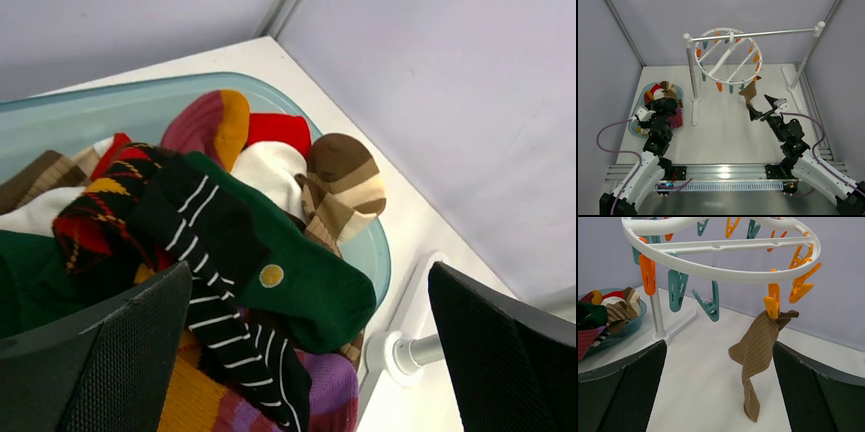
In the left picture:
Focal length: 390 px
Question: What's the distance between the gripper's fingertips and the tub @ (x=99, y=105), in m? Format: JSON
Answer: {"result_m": 0.207}

